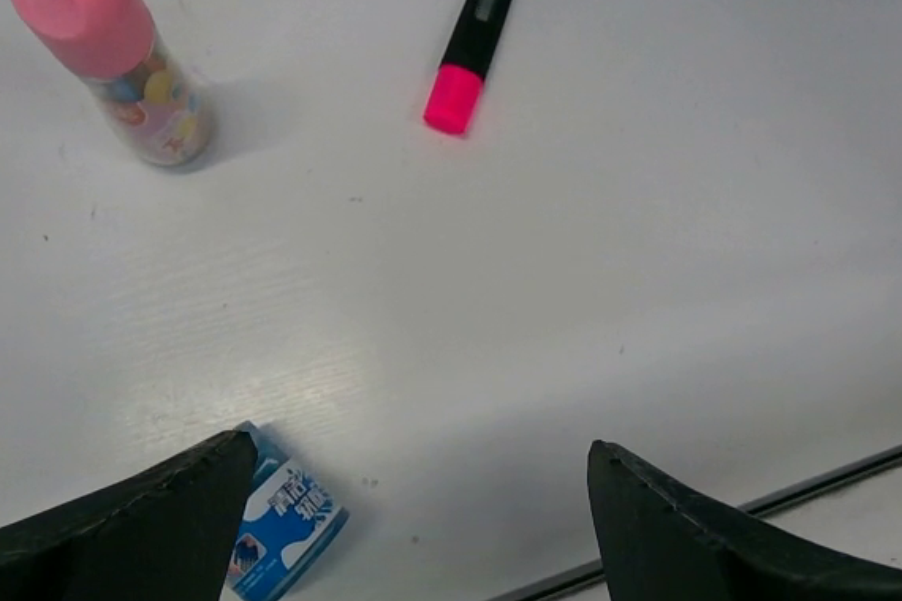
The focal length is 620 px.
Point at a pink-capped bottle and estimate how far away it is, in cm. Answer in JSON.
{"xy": [102, 35], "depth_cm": 23.1}
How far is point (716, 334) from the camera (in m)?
0.371
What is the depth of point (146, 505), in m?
0.099
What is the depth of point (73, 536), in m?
0.083
